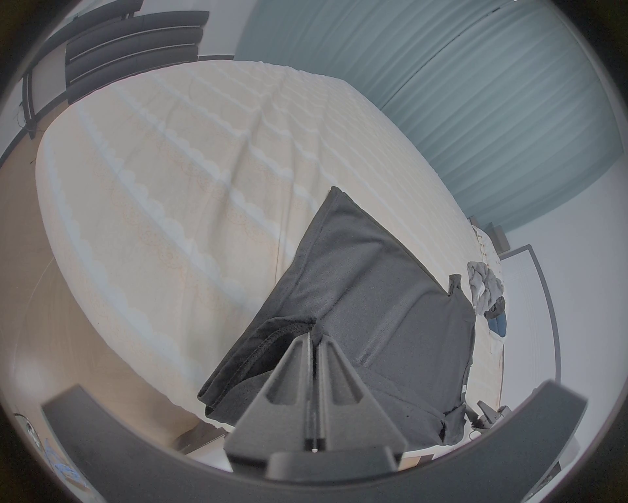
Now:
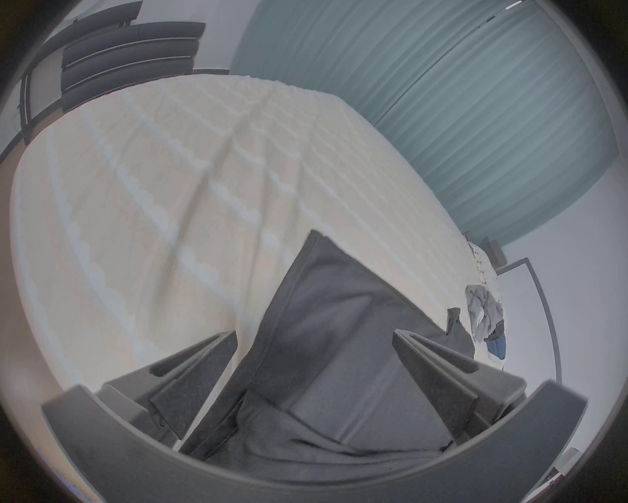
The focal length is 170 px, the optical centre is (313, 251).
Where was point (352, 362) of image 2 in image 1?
[369, 292]
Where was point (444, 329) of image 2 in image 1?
[446, 290]
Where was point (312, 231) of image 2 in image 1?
[333, 187]
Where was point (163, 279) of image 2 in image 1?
[219, 210]
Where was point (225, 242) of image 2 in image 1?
[266, 189]
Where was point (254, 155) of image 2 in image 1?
[281, 129]
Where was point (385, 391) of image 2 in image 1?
[396, 326]
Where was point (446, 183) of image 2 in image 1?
[451, 168]
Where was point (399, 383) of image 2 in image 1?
[408, 323]
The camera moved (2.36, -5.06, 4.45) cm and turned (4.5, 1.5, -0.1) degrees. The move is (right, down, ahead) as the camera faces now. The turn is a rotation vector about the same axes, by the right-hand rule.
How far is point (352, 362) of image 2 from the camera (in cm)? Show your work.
Same point in image 1: (369, 292)
Lens distortion: too large to triangulate
Depth ≈ 16.2 cm
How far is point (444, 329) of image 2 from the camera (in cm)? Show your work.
Same point in image 1: (446, 290)
Lens distortion: too large to triangulate
Depth ≈ 31.3 cm
